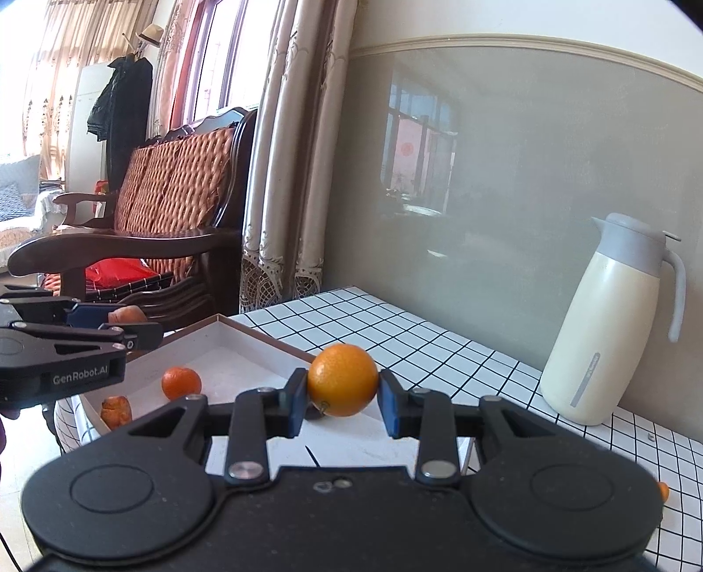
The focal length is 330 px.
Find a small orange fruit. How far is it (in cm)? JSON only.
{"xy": [342, 376], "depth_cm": 12.9}
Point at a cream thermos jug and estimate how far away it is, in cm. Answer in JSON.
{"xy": [596, 352], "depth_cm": 30.9}
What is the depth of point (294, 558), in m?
0.036
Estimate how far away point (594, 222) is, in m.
0.338
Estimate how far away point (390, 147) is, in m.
0.620
